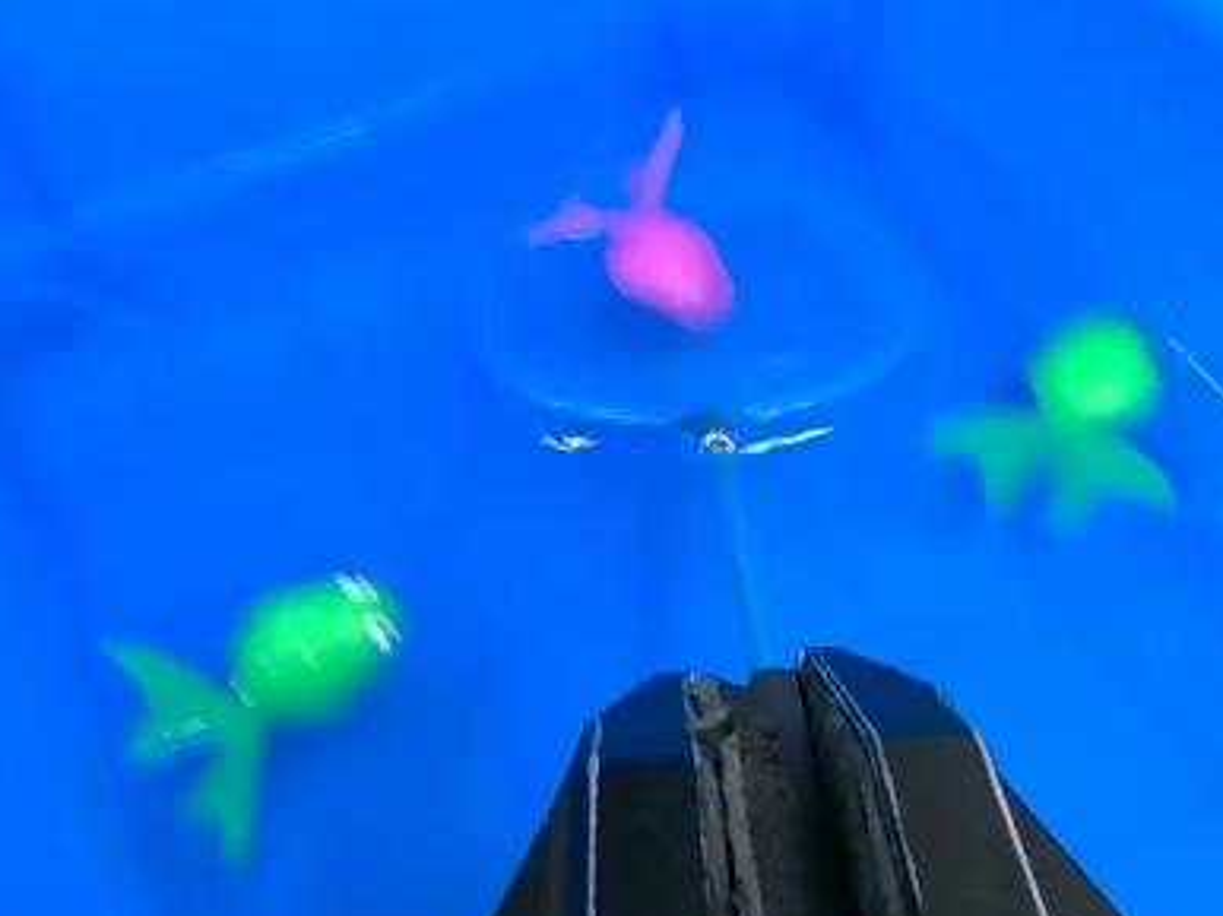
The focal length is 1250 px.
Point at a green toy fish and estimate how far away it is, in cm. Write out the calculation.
Position in the image: (1094, 381)
Endpoints: (932, 444), (1151, 410)
Size in pixels = √((1151 - 932)² + (444 - 410)²) = 222 px
Physical size ≈ 3.4 cm
Depth = focal length · physical size / size in pixels = 1250 · 3.4 / 222 = 19.1 cm
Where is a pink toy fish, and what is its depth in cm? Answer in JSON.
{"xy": [663, 264], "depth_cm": 20.0}
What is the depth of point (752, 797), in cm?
7.4
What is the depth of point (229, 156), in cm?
21.3
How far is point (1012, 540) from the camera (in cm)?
18.4
